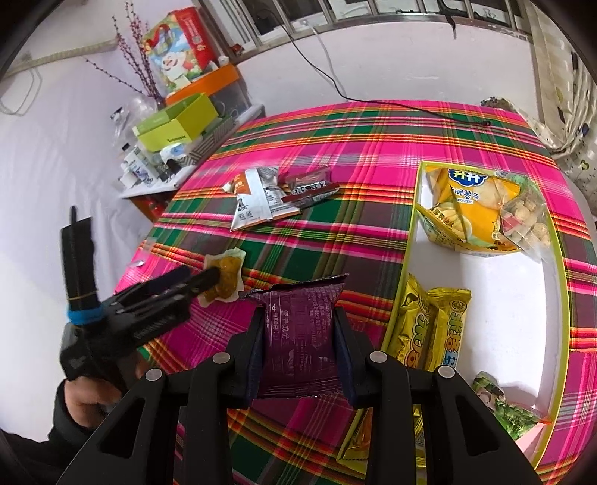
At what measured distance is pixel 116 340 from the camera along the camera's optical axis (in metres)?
0.112

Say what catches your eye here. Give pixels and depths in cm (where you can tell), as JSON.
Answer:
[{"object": "yellow tray", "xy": [409, 255]}, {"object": "purple packet", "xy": [299, 336], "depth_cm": 10.5}]

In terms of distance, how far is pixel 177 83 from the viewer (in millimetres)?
556

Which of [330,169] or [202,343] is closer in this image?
[202,343]

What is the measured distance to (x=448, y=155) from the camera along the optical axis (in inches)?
9.81

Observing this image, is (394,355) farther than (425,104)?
No

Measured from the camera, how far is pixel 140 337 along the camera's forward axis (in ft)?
0.414

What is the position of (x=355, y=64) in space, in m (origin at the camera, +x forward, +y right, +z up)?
(0.506, 0.174, 0.576)

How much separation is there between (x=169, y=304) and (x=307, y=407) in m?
0.132

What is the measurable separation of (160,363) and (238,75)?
0.914 meters

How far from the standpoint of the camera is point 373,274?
19.8 cm

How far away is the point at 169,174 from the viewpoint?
1.951 feet

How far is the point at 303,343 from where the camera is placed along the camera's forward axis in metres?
0.103

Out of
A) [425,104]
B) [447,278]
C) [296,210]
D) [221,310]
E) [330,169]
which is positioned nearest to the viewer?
[447,278]

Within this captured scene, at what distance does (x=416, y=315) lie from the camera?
0.445ft

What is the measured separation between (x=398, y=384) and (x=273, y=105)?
0.941 metres

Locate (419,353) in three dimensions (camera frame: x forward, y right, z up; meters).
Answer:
(0.125, 0.080, -0.066)

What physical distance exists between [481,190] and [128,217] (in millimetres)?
1387
